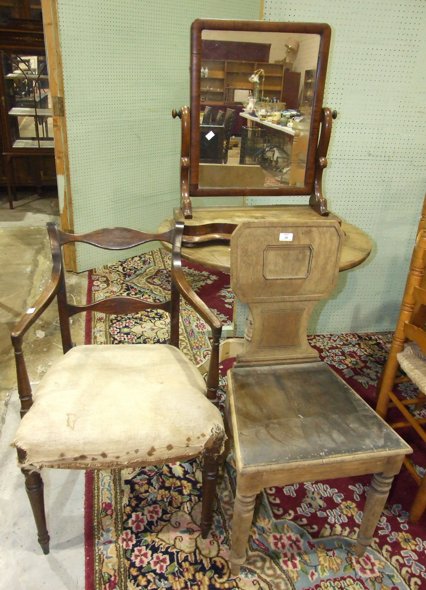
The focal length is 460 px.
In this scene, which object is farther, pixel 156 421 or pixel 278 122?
pixel 278 122

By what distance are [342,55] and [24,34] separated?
326 centimetres

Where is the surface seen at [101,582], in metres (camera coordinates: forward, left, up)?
(1.41, 0.34, -0.88)

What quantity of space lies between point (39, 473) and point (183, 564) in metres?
0.56

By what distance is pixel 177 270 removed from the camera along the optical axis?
161 centimetres

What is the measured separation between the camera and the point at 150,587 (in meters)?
1.41

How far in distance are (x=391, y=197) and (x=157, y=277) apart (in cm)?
174

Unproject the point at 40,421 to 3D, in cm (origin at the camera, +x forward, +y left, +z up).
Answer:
(126, 47, -35)

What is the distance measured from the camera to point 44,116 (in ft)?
14.3

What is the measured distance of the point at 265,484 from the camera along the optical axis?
126 cm

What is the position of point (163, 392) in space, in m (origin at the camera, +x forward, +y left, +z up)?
(1.39, 0.15, -0.30)

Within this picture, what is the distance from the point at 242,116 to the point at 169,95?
1729 mm

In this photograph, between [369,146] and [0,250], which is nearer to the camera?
[369,146]

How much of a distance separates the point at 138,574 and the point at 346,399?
86cm

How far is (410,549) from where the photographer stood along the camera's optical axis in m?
1.56

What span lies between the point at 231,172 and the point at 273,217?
282mm

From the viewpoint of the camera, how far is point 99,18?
9.93 ft

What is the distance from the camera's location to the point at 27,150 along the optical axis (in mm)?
4531

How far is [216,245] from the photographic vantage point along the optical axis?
1771 mm

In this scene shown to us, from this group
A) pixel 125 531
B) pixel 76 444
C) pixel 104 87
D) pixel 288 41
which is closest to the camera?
pixel 76 444

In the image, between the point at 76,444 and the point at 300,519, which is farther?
the point at 300,519

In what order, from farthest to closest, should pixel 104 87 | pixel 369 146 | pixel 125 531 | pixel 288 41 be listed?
pixel 104 87 → pixel 369 146 → pixel 288 41 → pixel 125 531

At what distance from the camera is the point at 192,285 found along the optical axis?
3291mm
